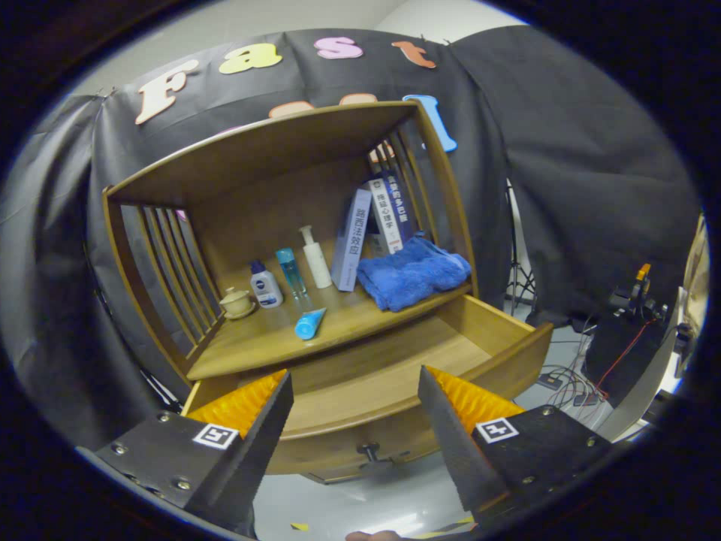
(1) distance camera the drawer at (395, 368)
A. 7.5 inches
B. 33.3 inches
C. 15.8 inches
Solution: C. 15.8 inches
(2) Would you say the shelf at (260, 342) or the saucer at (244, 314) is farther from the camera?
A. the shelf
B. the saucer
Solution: B. the saucer
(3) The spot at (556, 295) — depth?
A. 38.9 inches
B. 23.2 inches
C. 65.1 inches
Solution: A. 38.9 inches
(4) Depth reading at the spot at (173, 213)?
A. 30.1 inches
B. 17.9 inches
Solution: B. 17.9 inches
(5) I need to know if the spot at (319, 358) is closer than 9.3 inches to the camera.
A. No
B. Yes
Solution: A. No
